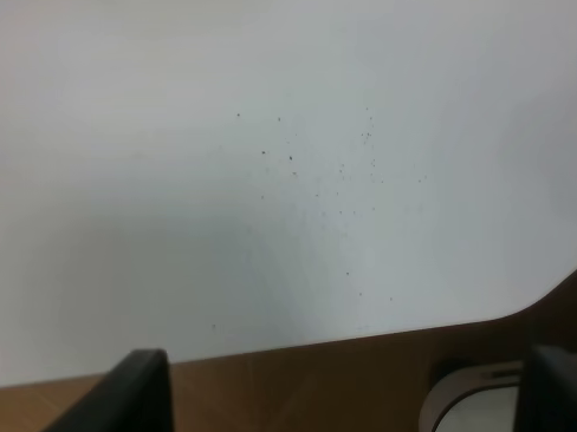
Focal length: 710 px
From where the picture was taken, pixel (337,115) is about 0.30m away.
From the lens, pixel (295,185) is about 0.30m away.
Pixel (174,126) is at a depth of 0.30m.
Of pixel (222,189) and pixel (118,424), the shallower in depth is pixel (118,424).
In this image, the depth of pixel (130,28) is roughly 0.30m.
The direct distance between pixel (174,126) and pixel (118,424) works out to 0.20m.
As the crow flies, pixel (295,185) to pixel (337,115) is 0.03m.
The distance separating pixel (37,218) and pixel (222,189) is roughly 0.08m.
